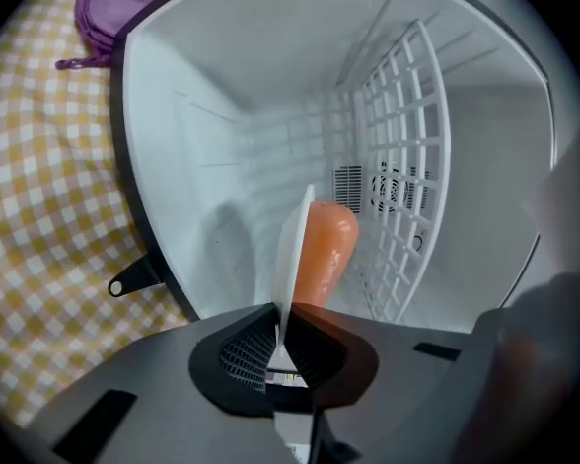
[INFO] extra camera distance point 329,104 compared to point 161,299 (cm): 7.4
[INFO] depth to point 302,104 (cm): 17.7
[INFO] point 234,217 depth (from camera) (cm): 16.8
